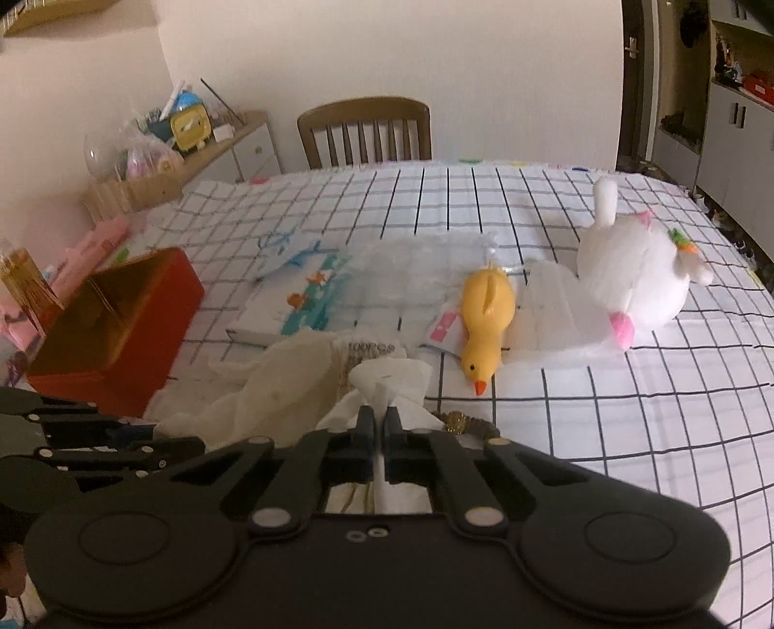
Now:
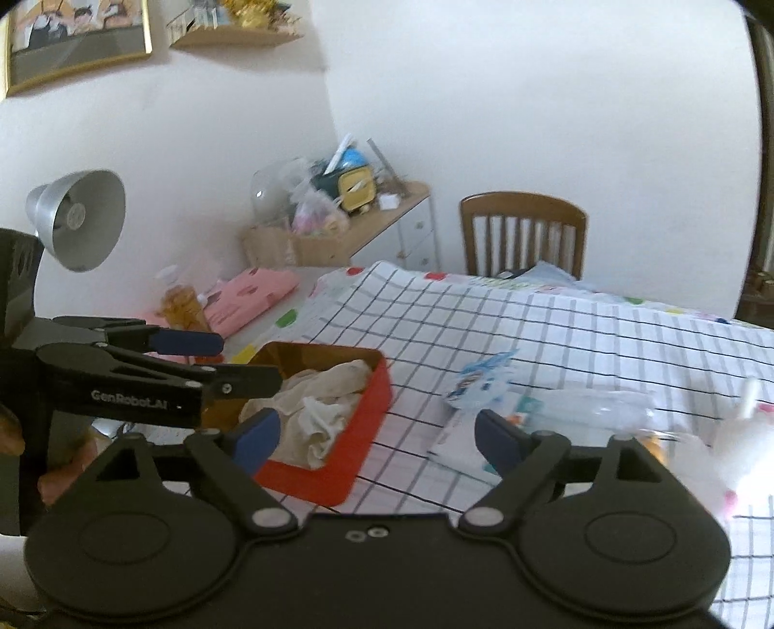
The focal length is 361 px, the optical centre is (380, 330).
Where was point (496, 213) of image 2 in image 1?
[334, 123]
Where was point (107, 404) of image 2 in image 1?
moved
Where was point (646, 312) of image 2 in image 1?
[483, 168]
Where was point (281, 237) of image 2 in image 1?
[115, 187]
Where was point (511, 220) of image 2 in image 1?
[351, 128]
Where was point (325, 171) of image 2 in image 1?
[160, 118]
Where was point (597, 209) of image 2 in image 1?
[439, 103]
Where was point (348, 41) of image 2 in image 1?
out of view
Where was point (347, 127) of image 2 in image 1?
[181, 72]
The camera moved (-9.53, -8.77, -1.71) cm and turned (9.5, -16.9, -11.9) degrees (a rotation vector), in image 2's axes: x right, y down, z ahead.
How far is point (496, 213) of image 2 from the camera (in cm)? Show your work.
Same point in image 1: (334, 123)
Lens distortion: too large to triangulate
Depth ~ 111.2 cm
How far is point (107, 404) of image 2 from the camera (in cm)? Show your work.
Same point in image 1: it moved, so can't triangulate
Depth ~ 11.0 cm
